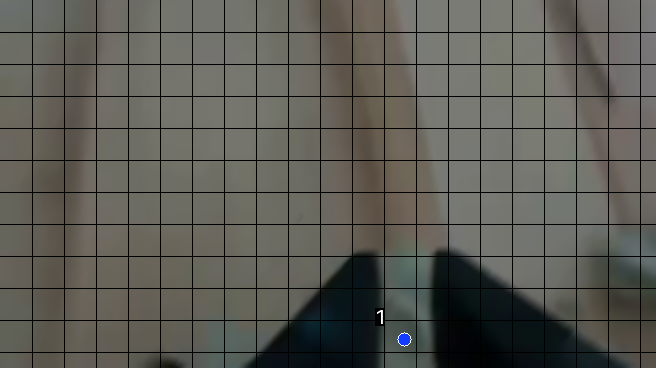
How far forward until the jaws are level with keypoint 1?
~1.0 inches

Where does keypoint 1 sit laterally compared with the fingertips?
0.2 inches to the right

